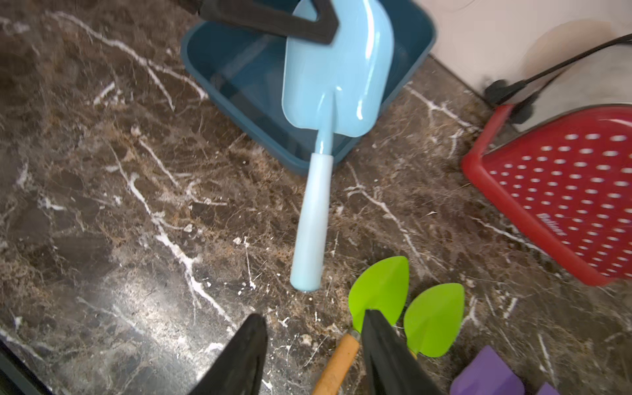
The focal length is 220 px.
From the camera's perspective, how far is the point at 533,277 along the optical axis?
357 millimetres

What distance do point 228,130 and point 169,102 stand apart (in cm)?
9.4

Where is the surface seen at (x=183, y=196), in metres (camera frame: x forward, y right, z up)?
(0.295, -0.176, 0.000)

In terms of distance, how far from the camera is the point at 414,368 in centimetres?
6.3

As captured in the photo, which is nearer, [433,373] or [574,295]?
[433,373]

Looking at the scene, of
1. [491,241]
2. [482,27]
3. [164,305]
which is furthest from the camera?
[482,27]

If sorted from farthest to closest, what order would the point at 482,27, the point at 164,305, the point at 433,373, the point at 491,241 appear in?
the point at 482,27 → the point at 491,241 → the point at 433,373 → the point at 164,305

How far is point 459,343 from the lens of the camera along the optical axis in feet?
1.01

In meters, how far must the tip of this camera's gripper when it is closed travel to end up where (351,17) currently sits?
0.17

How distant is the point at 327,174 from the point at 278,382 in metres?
0.24

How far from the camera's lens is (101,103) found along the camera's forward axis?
307mm

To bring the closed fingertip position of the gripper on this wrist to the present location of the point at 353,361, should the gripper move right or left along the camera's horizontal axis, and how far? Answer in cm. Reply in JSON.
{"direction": "right", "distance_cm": 4.5}

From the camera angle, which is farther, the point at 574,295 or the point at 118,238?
the point at 574,295

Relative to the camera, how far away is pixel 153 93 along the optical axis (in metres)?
0.33

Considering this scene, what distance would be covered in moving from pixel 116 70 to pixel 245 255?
12.50 inches

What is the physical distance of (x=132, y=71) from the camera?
1.076 ft

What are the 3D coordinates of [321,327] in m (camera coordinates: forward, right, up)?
(0.284, 0.009, -0.157)

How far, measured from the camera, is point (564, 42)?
0.36 metres

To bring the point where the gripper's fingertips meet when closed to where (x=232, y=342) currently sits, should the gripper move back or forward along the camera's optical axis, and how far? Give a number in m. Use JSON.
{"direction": "back", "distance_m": 0.022}

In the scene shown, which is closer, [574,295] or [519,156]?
[519,156]

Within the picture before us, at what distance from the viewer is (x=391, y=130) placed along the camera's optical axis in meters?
0.38

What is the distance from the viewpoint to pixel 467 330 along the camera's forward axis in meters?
0.32

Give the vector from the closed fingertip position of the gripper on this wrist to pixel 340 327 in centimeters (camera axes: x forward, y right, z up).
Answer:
(19.3, 3.3, -10.9)

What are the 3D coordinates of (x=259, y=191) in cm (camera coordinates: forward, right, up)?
(31.5, -7.8, 0.7)

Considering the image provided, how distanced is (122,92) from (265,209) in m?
0.26

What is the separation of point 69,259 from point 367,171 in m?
0.40

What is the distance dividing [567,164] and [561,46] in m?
0.24
